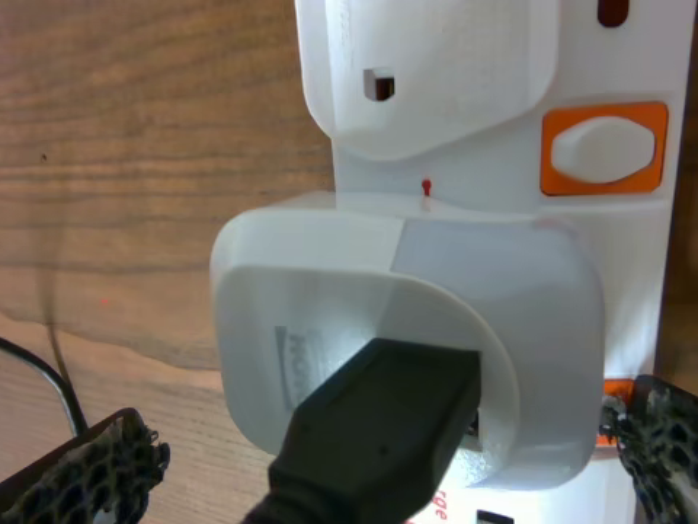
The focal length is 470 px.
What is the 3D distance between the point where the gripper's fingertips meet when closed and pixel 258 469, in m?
0.10

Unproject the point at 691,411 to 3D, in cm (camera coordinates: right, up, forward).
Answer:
(5.7, -2.5, 7.6)

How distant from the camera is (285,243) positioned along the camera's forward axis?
0.08m

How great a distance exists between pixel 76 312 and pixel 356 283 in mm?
169

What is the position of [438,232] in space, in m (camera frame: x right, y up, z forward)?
(0.013, 0.004, 0.070)

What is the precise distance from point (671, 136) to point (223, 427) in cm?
16.5

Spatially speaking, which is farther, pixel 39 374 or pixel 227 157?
pixel 39 374

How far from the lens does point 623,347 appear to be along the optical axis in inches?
3.58

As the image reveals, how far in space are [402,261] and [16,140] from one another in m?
0.18

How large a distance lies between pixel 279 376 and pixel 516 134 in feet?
0.20

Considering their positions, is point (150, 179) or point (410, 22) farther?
point (150, 179)

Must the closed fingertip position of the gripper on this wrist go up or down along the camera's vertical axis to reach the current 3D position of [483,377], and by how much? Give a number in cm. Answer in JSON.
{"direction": "up", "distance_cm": 1.8}

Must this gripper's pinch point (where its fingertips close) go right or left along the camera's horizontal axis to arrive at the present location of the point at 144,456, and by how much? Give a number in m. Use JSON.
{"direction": "left", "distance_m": 0.044}

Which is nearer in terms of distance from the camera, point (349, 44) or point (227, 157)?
point (349, 44)

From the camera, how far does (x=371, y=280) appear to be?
6.8cm

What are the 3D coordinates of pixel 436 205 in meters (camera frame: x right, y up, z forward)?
(0.016, 0.010, 0.085)

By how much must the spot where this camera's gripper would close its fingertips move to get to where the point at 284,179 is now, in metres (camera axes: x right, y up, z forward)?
(-0.022, 0.058, 0.041)

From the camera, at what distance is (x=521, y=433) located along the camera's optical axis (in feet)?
0.22

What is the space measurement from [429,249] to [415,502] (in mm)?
34

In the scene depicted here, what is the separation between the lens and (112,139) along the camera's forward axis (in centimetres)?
15.9

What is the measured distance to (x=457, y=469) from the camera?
7.0 centimetres

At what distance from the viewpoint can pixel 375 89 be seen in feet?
0.29

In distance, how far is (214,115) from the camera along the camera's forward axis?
0.14 metres

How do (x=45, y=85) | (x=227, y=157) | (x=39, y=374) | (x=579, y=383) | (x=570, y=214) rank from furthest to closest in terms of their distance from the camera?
(x=39, y=374) > (x=45, y=85) > (x=227, y=157) > (x=570, y=214) > (x=579, y=383)

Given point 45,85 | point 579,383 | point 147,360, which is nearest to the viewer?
point 579,383

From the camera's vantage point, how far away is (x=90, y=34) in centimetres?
15.0

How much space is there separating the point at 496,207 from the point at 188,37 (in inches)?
4.04
